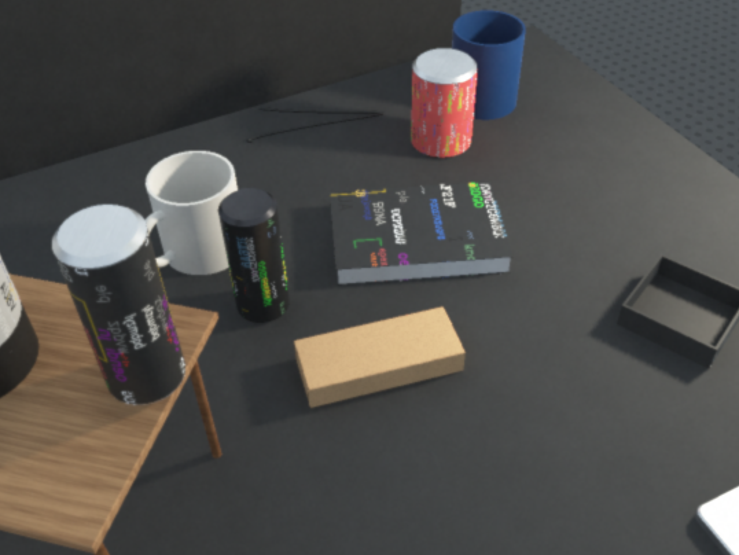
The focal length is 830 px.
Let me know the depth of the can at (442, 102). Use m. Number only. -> 0.949
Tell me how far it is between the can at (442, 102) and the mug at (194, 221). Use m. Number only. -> 0.321
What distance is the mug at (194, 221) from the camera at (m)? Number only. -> 0.823
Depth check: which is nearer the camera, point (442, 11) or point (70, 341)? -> point (70, 341)
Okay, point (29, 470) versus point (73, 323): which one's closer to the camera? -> point (29, 470)
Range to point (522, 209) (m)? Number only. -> 0.939
